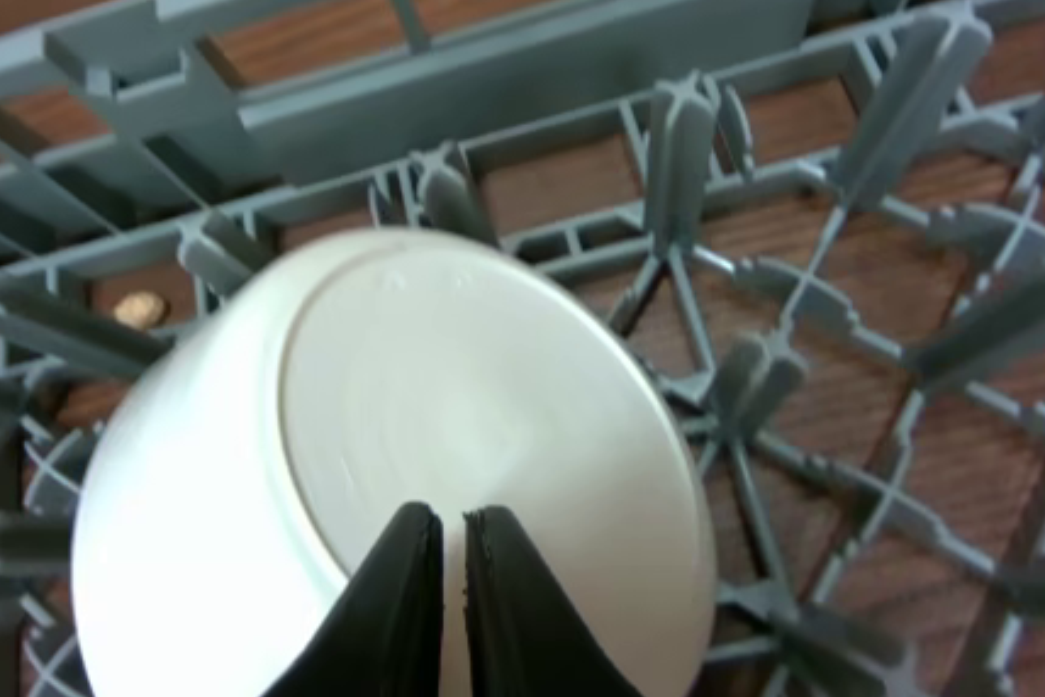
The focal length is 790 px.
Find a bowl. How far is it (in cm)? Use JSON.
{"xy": [373, 432], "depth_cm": 11.9}
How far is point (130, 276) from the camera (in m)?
0.268
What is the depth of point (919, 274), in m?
0.216
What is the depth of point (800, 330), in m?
0.217
